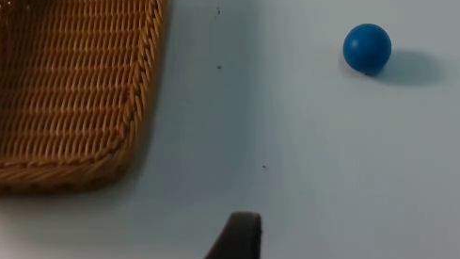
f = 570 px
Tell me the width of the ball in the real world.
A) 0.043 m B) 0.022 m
A

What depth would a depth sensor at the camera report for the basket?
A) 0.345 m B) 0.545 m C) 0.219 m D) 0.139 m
B

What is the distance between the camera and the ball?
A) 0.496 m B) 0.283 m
A

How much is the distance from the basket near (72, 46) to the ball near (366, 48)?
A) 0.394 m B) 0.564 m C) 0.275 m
C

